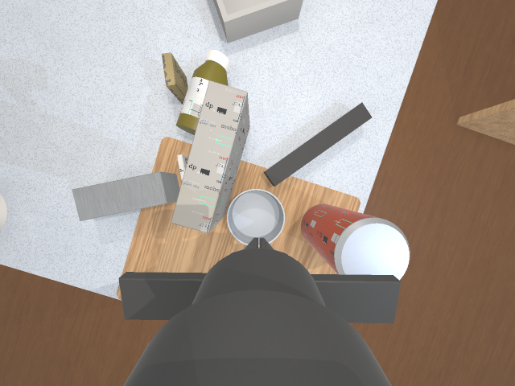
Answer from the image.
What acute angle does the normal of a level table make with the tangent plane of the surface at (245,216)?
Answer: About 90 deg.
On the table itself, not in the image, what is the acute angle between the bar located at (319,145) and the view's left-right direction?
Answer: About 35 deg.
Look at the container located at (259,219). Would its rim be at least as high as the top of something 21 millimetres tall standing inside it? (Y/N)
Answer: Y.
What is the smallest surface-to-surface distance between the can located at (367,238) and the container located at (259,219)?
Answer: About 30 millimetres.
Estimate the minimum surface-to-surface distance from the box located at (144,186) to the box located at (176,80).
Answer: About 101 millimetres.
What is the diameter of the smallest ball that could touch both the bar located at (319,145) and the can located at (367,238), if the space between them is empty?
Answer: About 58 millimetres.
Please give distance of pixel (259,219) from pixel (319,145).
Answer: About 135 millimetres.
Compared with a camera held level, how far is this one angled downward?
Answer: About 87 deg.
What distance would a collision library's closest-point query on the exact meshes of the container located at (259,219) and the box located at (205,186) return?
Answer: About 5 millimetres.
